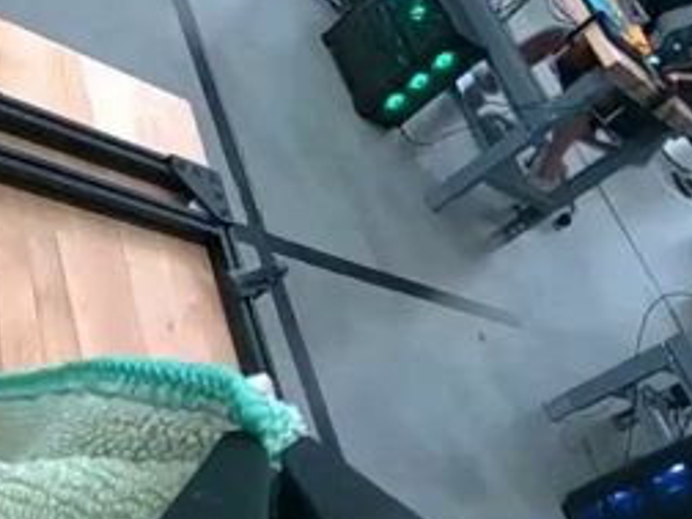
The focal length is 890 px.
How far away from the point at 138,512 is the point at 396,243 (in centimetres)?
325.1

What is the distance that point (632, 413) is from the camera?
3.727 m

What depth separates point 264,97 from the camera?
127.38 inches

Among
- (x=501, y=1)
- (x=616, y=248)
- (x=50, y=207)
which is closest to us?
(x=50, y=207)

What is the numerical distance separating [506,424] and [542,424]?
25.9cm

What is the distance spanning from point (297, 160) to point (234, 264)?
2382mm

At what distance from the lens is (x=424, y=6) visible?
362.8 cm

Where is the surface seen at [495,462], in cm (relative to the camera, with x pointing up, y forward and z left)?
(-65.3, 295.2, -46.3)

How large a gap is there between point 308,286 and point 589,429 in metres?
1.512

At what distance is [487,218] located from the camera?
13.572 ft

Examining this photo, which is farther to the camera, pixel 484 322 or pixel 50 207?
pixel 484 322

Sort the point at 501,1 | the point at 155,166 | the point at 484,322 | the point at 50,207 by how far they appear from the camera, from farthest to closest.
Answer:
the point at 501,1
the point at 484,322
the point at 155,166
the point at 50,207

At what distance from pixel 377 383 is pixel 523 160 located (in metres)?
1.621

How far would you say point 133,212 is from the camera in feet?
2.363

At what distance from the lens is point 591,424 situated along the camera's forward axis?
3.717 metres

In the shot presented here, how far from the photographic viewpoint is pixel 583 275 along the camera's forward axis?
461.3 centimetres

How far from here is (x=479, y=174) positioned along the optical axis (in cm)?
363.0

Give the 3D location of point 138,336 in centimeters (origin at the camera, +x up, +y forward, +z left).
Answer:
(-5.8, 65.8, 15.7)

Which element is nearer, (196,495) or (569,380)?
(196,495)

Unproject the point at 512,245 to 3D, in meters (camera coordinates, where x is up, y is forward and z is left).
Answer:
(0.053, 4.184, -0.708)

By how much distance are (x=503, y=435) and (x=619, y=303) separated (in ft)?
6.169

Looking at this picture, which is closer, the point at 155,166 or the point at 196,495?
the point at 196,495

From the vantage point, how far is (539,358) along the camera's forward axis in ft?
12.082
